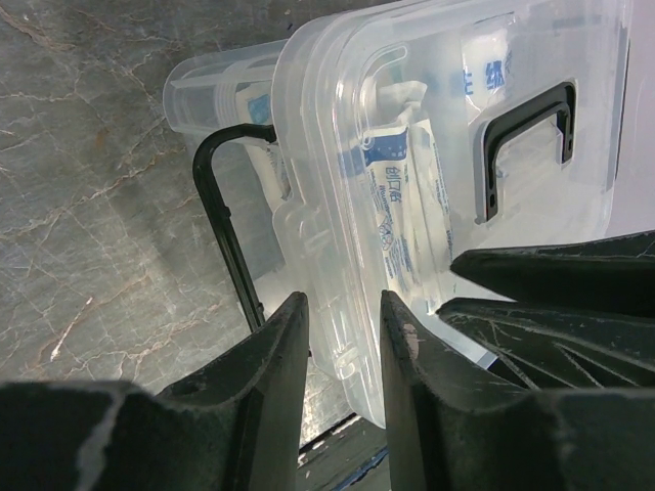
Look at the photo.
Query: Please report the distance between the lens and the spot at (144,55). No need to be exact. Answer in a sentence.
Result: From the viewpoint of this photo, the spot at (144,55) is 207 millimeters away.
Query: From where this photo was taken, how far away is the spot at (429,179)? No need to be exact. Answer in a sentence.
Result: The spot at (429,179) appears at a camera distance of 155 millimeters.
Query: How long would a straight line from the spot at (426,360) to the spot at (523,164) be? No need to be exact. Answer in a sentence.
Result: A straight line from the spot at (426,360) to the spot at (523,164) would be 131 millimeters long.
